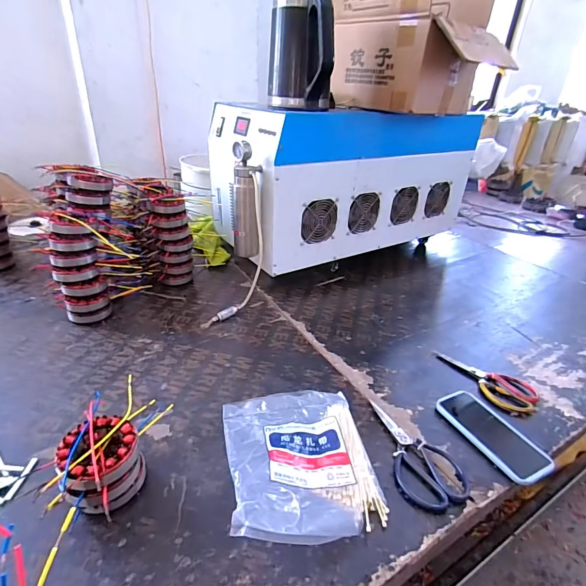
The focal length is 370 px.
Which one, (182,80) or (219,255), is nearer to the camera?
(219,255)

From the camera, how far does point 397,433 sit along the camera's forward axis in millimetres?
577

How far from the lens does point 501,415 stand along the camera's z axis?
2.074 feet

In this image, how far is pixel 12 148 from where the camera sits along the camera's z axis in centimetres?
174.6

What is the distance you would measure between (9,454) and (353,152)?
2.942ft

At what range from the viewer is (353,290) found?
1.01 metres

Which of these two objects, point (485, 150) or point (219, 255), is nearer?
point (219, 255)

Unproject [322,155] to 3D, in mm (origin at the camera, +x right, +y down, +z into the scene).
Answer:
(70, -329, 887)

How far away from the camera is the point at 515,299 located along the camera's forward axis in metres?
1.06

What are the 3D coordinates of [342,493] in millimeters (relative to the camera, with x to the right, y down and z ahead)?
(64, 262, 482)

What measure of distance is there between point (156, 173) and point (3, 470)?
4.022 ft

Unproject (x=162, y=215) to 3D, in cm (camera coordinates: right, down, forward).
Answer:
(-30.9, -18.3, 87.3)

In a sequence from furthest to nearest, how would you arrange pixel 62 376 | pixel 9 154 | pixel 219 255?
pixel 9 154 → pixel 219 255 → pixel 62 376

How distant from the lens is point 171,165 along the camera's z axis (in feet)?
4.99

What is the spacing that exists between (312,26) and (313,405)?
747mm

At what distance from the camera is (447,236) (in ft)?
4.53

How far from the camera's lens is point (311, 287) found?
1.01 m

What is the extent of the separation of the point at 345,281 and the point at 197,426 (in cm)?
61.1

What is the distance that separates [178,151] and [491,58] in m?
1.15

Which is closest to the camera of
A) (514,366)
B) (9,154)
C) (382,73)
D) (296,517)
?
(296,517)

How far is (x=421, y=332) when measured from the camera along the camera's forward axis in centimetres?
85.9

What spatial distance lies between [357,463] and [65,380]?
0.52 meters

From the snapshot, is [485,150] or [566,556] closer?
[566,556]
